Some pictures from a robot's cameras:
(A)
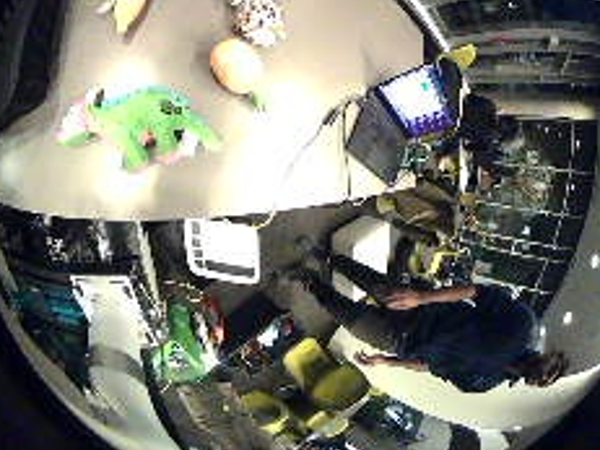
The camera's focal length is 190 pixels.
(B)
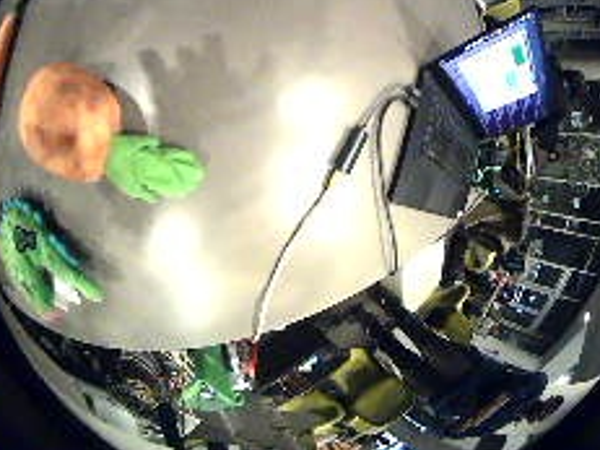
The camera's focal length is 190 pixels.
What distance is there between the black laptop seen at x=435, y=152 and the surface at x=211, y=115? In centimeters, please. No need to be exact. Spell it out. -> Thirty-seven centimetres.
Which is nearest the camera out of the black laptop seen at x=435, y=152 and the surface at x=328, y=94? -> The surface at x=328, y=94.
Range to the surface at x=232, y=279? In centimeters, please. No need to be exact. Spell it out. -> Twenty-four centimetres.
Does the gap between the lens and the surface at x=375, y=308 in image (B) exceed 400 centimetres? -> Nope.
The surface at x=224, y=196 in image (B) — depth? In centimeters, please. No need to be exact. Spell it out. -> Nineteen centimetres.
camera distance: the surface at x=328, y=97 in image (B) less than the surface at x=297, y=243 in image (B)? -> Yep.
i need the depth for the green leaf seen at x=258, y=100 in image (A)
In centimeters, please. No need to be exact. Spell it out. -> Thirty-three centimetres.
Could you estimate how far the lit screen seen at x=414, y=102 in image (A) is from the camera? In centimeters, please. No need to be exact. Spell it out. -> Fifty-three centimetres.
